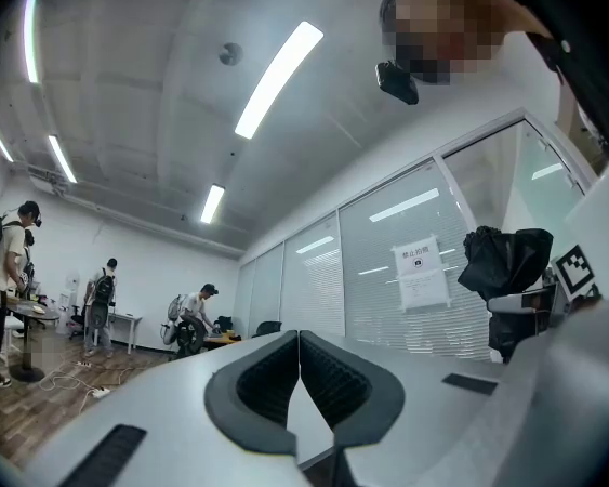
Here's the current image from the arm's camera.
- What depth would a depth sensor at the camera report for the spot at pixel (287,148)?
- 2.36 metres
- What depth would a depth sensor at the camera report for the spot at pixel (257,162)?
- 2.60 metres
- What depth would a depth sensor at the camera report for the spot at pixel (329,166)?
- 2.20 metres
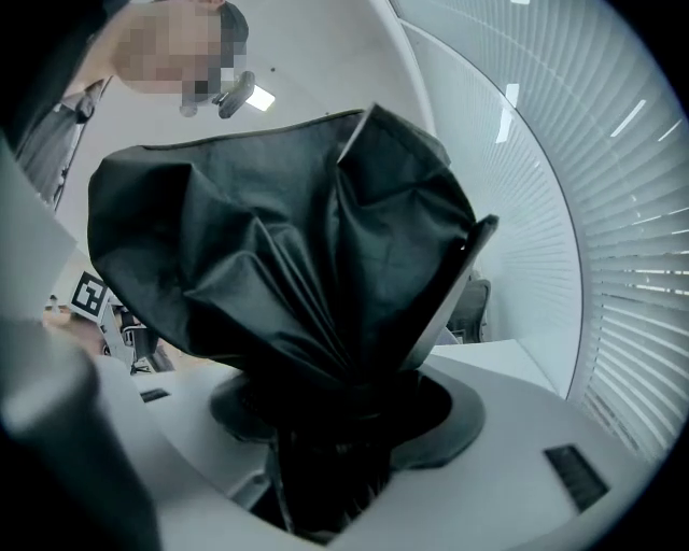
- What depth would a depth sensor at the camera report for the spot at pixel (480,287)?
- 0.87 metres
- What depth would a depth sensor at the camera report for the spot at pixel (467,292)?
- 0.89 metres
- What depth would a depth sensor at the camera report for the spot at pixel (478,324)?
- 0.92 metres
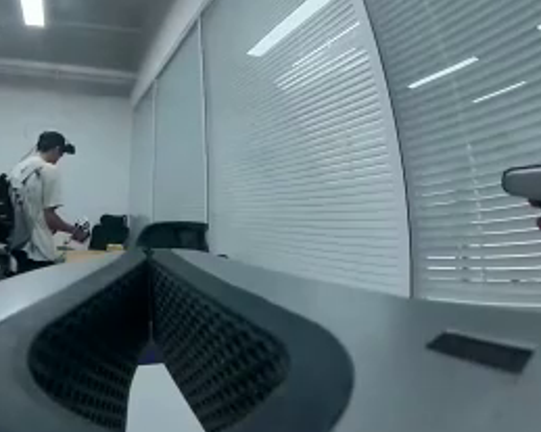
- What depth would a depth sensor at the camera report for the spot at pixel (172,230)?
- 1.22 metres
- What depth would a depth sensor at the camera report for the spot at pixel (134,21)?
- 3.04 metres
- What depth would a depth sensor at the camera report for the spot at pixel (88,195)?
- 3.36 metres
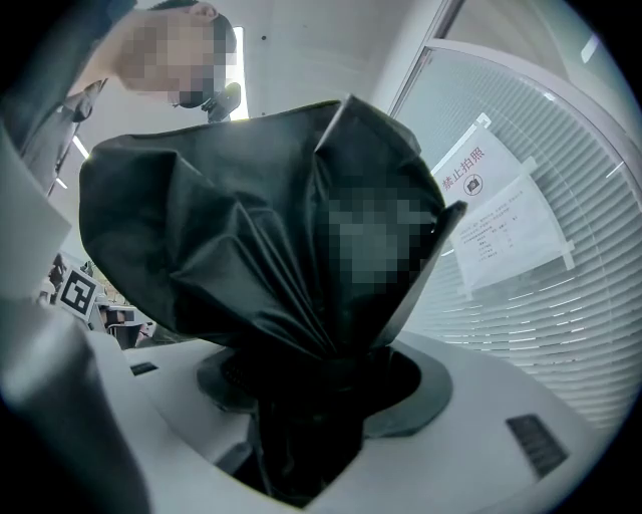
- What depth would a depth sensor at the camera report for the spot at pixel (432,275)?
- 0.51 metres
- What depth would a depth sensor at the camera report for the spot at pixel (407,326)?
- 0.61 metres
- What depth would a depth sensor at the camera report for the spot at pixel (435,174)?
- 0.48 metres
